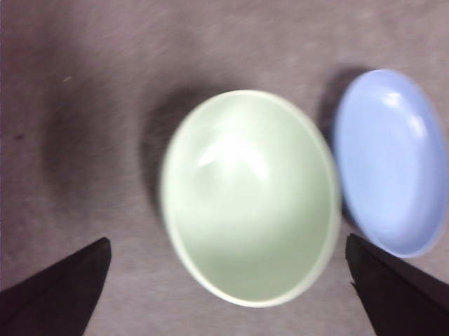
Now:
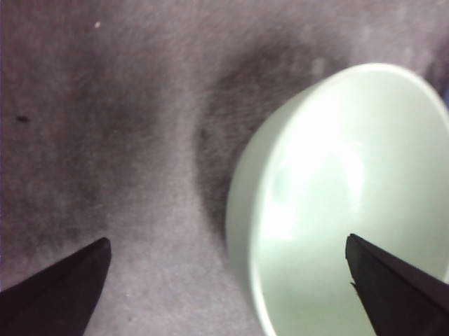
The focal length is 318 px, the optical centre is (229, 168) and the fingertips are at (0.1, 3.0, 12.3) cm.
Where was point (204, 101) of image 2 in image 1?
[144, 124]
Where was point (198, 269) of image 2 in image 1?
[148, 242]
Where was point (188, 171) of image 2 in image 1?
[135, 171]
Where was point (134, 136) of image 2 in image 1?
[95, 147]
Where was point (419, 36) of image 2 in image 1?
[310, 76]
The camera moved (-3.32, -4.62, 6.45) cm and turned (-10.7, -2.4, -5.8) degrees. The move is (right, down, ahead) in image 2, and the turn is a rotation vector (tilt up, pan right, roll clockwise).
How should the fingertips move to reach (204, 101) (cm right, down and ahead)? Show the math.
Match in image 1: (144, 124)
Lens distortion: small
Corrected for the turn = (144, 124) rotated by (10.7, 2.4, 5.8) degrees = (163, 54)
Disparity in y = 54 - 101 = -47 px
Pixels from centre = 54 - 168 = -114 px
Depth = (focal length * move down - pixels from centre * move ahead) / disparity = (318 * (-4.62) - (-114) * 6.45) / (-47) = (-1469.16 - (-735.3)) / (-47) = -733.86 / (-47) = 15.6 cm
Right of the camera = (x - centre x) * depth / focal length = (204 - 229) * 15.6 / 318 = -1.2 cm
Down from the camera = (y - centre y) * depth / focal length = (101 - 168) * 15.6 / 318 = -3.3 cm
From the fingertips = (right, down, depth) - fingertips = (-1.2, -3.3, 15.6) - (0.1, 3.0, 12.3) = (-1.3, -6.3, 3.3) cm
Between the fingers? no
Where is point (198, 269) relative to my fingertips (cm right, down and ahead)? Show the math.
Match in image 1: (148, 242)
Lens distortion: small
Corrected for the turn = (148, 242) rotated by (10.7, 2.4, 5.8) degrees = (160, 173)
Disparity in y = 173 - 269 = -96 px
Pixels from centre = 173 - 168 = 5 px
Depth = (focal length * move down - pixels from centre * move ahead) / disparity = (318 * (-4.62) - 5 * 6.45) / (-96) = (-1469.16 - 32.25) / (-96) = -1501.41 / (-96) = 15.6 cm
Right of the camera = (x - centre x) * depth / focal length = (198 - 229) * 15.6 / 318 = -1.5 cm
Down from the camera = (y - centre y) * depth / focal length = (269 - 168) * 15.6 / 318 = 5.0 cm
From the fingertips = (right, down, depth) - fingertips = (-1.5, 5.0, 15.6) - (0.1, 3.0, 12.3) = (-1.6, 2.0, 3.3) cm
Between the fingers? no
